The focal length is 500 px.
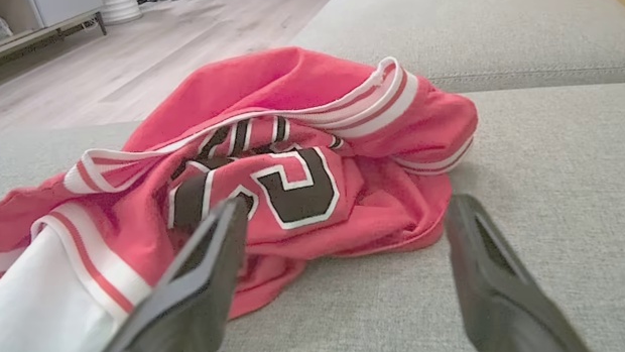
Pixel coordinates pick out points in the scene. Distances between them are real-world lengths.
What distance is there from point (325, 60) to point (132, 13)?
3.416 meters

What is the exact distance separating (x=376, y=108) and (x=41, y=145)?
0.373 meters

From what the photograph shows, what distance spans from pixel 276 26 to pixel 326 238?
2414mm

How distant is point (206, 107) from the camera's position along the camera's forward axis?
0.294 metres

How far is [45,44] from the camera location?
3.115 metres

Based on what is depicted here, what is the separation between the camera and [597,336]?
0.621ft

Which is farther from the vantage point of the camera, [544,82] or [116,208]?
[544,82]

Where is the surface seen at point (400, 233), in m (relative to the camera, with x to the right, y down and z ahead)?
(0.043, 0.028, 0.242)

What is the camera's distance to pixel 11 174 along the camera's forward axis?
16.79 inches

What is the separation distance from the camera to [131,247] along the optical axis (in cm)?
21.1

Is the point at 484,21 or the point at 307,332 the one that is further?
the point at 484,21

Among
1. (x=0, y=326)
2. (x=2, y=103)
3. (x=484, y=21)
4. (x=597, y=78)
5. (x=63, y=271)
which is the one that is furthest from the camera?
(x=2, y=103)

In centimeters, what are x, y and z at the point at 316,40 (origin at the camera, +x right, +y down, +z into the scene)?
(0.6, -20.3, 74.6)

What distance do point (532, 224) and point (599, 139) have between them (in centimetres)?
10.9

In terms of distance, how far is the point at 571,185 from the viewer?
0.895 ft

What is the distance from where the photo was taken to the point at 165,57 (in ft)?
7.573

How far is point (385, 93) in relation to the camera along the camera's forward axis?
25.0 cm

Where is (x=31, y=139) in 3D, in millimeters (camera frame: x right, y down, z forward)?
(-282, -37, 512)

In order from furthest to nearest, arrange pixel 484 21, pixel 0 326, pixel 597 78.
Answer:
pixel 484 21 > pixel 597 78 > pixel 0 326

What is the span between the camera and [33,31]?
2562 mm

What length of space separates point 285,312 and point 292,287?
0.049 feet

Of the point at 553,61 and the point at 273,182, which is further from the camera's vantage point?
the point at 553,61

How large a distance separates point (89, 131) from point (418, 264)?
1.328 feet
